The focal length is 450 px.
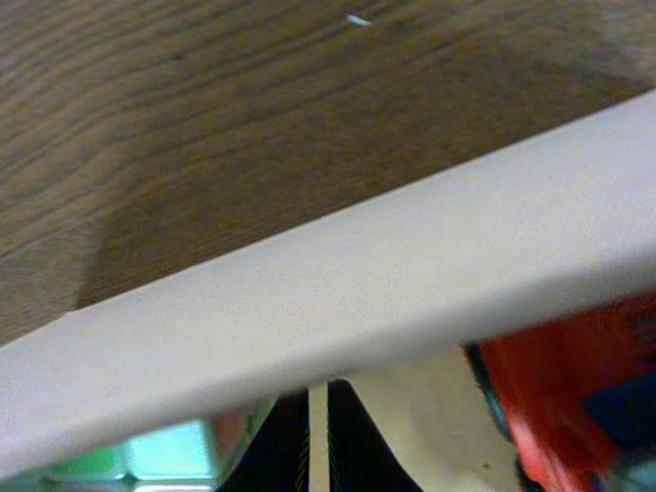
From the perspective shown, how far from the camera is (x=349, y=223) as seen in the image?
127 mm

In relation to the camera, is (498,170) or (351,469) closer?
(351,469)

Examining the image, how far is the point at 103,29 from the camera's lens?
0.130m

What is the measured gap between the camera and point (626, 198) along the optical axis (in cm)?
10.6

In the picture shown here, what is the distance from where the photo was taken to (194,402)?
0.119 metres

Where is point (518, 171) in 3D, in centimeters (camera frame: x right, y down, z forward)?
(5.0, -1.9, 11.6)

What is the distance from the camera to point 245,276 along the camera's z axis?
0.133 metres

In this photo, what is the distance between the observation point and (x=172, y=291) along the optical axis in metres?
0.137

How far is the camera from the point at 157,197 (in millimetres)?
137

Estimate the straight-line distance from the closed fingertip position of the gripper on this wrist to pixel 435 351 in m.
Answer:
0.050

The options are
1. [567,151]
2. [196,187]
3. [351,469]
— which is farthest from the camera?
[196,187]

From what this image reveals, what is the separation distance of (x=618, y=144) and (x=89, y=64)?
14.9 centimetres

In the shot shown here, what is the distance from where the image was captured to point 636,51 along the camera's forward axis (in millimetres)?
111

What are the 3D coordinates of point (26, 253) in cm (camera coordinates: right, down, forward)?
(-10.2, 0.3, 14.8)

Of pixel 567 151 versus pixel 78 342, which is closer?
pixel 567 151

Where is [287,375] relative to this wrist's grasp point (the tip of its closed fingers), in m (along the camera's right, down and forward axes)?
(-0.009, 0.001, 0.024)

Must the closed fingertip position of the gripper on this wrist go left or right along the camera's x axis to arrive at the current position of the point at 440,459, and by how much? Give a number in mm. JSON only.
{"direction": "right", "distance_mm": 37}

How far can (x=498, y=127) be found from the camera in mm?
119

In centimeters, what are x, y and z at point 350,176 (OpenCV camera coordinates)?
(0.6, -2.0, 12.7)

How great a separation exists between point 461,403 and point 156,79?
13.3 centimetres

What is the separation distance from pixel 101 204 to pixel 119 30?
0.172ft

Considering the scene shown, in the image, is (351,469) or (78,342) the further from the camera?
(78,342)

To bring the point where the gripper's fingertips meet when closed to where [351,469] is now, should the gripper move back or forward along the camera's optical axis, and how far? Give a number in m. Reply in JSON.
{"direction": "back", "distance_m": 0.034}

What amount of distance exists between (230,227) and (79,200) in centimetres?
5.1

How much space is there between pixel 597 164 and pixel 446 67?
4.6 cm

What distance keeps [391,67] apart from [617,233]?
7.0 centimetres

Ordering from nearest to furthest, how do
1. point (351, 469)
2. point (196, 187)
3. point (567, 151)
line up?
1. point (351, 469)
2. point (567, 151)
3. point (196, 187)
